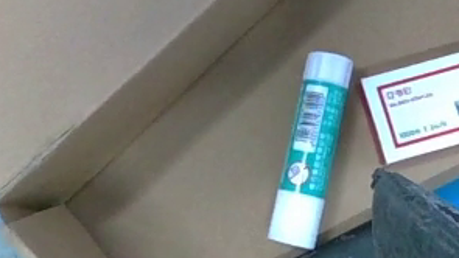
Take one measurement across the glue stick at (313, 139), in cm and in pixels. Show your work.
Physical size ≈ 8.1 cm
Opposite edges: (290, 244), (333, 52)
Size in pixels = √((333 - 290)² + (244 - 52)²) = 197 px
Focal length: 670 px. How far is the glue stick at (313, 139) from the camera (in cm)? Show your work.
Depth = focal length · physical size / size in pixels = 670 · 8.1 / 197 = 27.5 cm
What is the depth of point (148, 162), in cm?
29.6
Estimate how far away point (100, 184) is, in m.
0.295
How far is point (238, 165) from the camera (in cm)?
29.4
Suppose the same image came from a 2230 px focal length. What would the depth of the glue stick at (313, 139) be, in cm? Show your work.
Depth = focal length · physical size / size in pixels = 2230 · 8.1 / 197 = 91.7 cm
